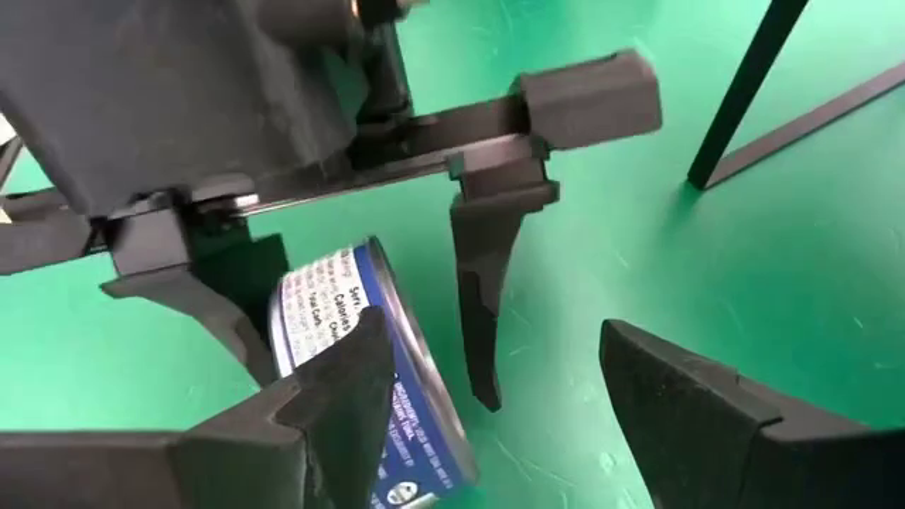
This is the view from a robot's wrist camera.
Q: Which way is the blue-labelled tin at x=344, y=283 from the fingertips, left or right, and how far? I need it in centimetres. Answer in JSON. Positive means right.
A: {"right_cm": -4.3}
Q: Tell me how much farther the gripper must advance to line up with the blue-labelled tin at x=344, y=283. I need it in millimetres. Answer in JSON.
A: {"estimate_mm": 23}
